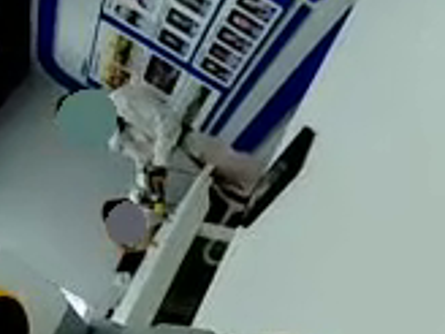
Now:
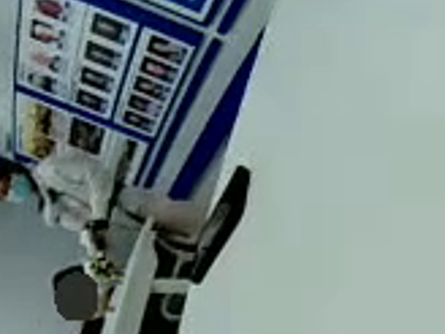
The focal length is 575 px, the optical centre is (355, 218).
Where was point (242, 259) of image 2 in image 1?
[293, 212]
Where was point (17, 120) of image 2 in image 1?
[97, 47]
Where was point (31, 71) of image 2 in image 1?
[119, 3]
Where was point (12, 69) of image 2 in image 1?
out of view
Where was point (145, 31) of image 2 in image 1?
out of view
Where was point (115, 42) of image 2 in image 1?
out of view
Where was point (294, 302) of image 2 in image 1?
[330, 254]
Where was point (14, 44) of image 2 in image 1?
out of view
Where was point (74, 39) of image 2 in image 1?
out of view
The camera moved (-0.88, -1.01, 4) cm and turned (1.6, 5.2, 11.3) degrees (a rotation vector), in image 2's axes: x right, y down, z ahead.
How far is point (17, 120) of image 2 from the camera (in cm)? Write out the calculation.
Match in image 1: (97, 47)
Lens distortion: too large to triangulate
Estimated depth: about 348.4 cm
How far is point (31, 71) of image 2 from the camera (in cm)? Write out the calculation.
Match in image 1: (119, 3)
Lens distortion: too large to triangulate
Estimated depth: about 307.1 cm
